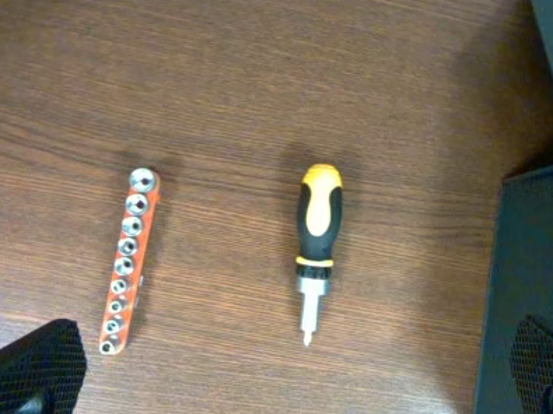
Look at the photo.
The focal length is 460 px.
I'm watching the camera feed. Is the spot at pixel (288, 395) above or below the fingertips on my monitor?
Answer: below
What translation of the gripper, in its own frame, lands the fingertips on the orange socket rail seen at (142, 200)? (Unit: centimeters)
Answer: 10cm to the left / 7cm down / 19cm forward
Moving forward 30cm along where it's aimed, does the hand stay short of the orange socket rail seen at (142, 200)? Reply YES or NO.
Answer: NO
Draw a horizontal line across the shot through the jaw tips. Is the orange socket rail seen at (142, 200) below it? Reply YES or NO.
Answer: NO
